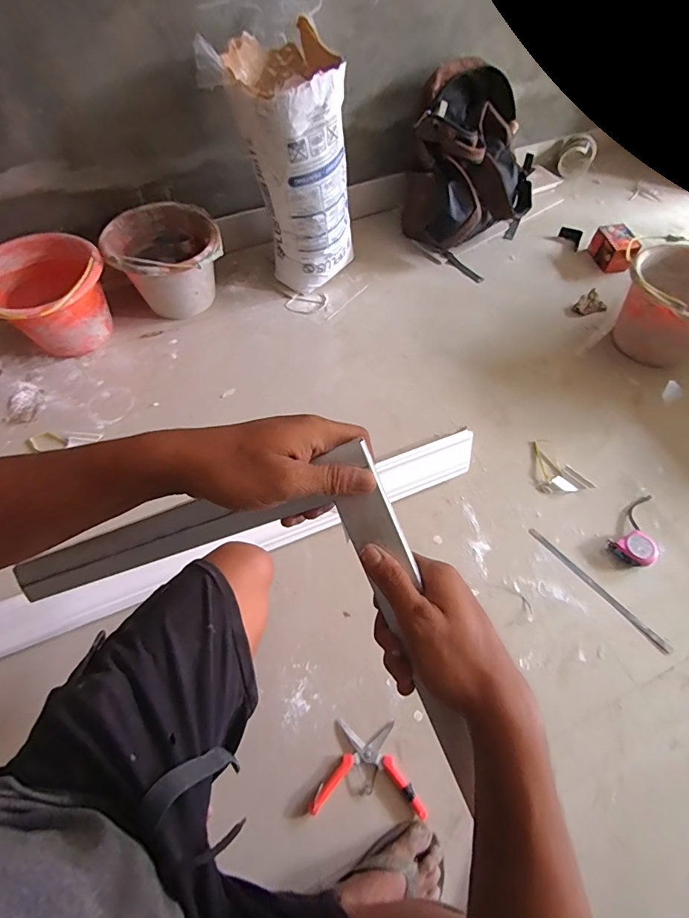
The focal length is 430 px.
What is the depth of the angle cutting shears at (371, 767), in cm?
66.8
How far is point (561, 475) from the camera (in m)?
0.934
